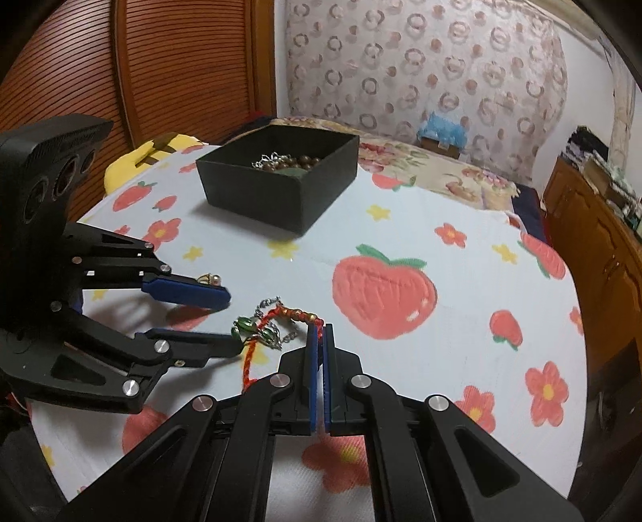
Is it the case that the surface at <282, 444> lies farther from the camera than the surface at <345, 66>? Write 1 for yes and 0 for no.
0
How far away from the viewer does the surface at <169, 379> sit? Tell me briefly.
Around 0.127 m.
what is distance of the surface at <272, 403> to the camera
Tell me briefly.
0.070 m from the camera.
